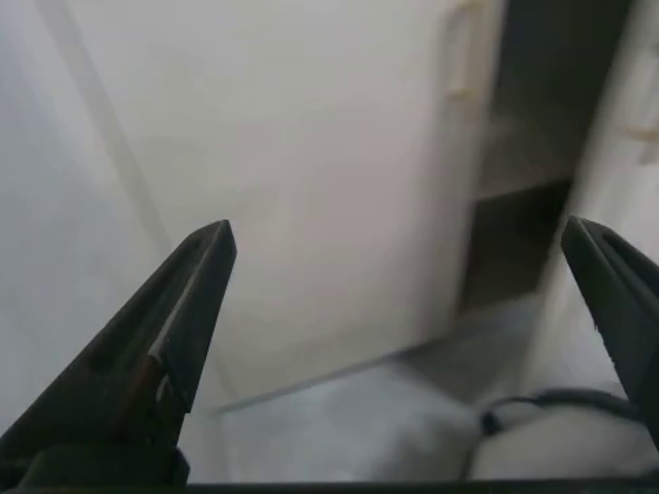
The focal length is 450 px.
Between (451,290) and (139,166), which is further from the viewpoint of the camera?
(451,290)

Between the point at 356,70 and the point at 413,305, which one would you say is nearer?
the point at 356,70

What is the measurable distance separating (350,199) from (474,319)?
42.4 centimetres

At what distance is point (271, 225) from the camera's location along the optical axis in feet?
1.808

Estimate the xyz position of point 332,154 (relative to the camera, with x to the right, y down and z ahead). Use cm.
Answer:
(0.5, -10.3, 50.5)

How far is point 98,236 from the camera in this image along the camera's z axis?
0.435 metres

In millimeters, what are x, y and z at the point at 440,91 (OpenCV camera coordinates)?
(120, -169, 481)

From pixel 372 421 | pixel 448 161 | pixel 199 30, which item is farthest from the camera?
pixel 372 421

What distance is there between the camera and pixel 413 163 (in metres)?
0.543

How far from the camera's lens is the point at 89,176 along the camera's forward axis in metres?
0.438

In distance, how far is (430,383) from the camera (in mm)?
828

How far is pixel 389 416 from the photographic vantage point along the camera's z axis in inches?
31.11

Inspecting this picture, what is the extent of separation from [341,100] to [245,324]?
0.355 m

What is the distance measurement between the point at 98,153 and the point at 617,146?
651 mm

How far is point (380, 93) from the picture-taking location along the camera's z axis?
0.467m

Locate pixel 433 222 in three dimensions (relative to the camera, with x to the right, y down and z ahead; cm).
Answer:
(14.6, -3.4, 62.5)

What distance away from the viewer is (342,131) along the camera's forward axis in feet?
1.601

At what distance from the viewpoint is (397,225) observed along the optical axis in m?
0.610

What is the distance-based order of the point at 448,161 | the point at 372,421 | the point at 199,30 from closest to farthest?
the point at 199,30
the point at 448,161
the point at 372,421

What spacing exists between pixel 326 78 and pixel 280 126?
67 millimetres

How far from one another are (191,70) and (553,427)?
0.565 m

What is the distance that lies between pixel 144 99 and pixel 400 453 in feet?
2.121
